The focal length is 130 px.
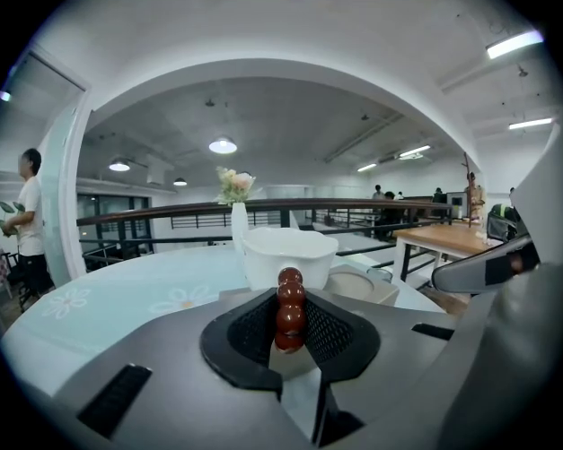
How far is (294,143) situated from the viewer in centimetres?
418.6

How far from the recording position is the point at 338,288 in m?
0.182

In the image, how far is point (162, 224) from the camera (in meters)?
4.744

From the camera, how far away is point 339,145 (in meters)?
4.269

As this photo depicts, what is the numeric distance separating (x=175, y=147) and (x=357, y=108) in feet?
16.813

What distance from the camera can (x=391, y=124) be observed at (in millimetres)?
2495

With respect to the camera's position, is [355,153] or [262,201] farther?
[355,153]

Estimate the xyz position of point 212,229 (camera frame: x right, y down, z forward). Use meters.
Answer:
(-2.721, 0.165, 5.031)

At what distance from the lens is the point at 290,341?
0.077m

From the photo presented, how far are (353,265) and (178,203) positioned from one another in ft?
21.575

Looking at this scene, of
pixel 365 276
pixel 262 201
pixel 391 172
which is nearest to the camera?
pixel 365 276

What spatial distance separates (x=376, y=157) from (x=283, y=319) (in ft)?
22.137

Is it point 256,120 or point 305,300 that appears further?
point 256,120

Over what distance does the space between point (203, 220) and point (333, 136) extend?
6006 millimetres

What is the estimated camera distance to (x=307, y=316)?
0.084 metres

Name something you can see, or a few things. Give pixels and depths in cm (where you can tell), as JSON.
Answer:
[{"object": "beads", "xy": [290, 310], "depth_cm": 8.4}, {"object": "person", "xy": [28, 218]}, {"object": "wooden table", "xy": [442, 235]}, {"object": "cup", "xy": [288, 253]}]

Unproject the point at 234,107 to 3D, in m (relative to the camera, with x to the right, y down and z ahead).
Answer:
(-1.021, -2.557, 2.302)

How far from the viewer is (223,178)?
1.695 ft
